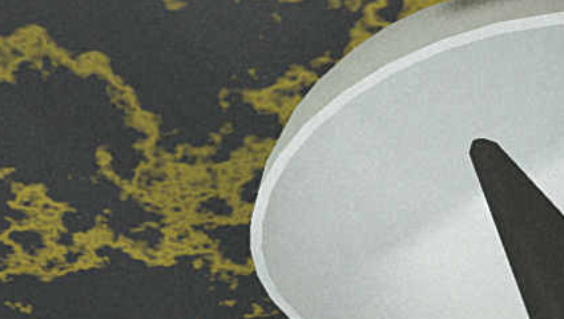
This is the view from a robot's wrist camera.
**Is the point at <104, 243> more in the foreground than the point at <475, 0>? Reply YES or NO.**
NO

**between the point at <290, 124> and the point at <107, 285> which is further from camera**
The point at <107, 285>

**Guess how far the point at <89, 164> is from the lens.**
Approx. 24.9 centimeters

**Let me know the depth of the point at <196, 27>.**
Approx. 21.3 centimeters

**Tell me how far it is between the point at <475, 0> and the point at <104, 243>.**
Approx. 17.0 centimeters

